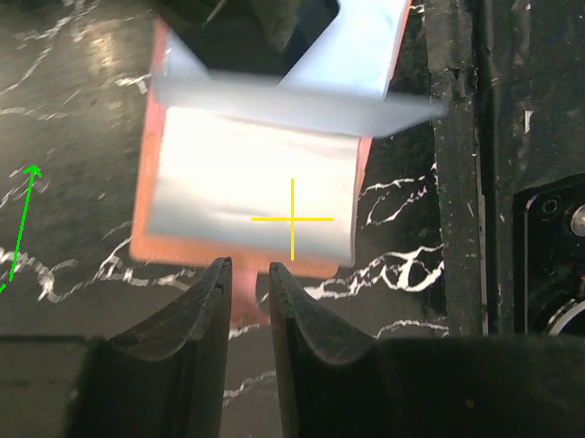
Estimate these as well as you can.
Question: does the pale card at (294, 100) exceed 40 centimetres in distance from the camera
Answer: no

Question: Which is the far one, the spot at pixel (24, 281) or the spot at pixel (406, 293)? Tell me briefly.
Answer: That would be the spot at pixel (406, 293).

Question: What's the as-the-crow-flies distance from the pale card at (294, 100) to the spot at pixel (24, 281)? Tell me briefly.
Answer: Approximately 15.3 centimetres.

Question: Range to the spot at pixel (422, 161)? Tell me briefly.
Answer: Roughly 20.7 centimetres from the viewpoint.

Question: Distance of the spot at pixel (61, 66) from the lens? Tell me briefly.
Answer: Around 15.4 centimetres.

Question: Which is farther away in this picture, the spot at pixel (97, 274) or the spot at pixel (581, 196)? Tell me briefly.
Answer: The spot at pixel (581, 196) is further.

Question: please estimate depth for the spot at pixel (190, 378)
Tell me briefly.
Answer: Depth: 6.2 centimetres.

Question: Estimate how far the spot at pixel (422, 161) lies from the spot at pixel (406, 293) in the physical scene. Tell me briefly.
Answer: approx 7.5 centimetres

